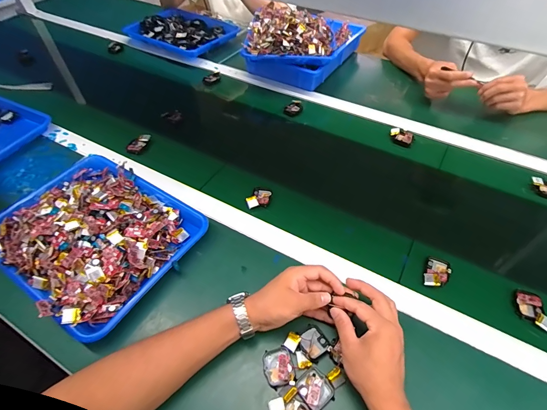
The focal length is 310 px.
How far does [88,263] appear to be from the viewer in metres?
0.48

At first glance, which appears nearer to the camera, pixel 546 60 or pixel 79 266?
pixel 79 266

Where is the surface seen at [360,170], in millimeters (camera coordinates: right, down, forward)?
(380, -149, 1331)

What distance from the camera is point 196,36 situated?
3.151ft

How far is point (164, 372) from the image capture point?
0.37 m

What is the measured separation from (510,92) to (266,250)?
64.7 cm

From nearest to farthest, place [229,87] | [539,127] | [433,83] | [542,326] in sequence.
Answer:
[542,326]
[433,83]
[539,127]
[229,87]

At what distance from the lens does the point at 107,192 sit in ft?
1.83

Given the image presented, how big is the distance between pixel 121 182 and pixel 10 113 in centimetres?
44.8

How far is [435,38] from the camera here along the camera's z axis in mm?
916

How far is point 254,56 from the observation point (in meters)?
0.78

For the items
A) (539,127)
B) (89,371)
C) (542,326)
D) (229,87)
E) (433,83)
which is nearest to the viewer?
(89,371)

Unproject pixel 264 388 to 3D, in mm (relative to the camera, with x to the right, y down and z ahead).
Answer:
(-10, 238, 403)

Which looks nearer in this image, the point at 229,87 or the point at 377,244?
the point at 377,244

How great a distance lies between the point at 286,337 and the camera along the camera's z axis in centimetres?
42.8

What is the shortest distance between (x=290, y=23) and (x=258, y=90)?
0.623 feet

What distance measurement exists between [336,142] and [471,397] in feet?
3.44

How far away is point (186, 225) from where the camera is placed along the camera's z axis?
559 millimetres

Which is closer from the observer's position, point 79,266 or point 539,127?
point 79,266

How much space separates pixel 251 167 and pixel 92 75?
2.625ft

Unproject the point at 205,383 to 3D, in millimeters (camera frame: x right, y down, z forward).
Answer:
(-87, 231, 406)

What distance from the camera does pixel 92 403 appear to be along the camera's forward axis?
33.6 cm

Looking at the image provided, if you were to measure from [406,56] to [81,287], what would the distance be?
91.2 centimetres
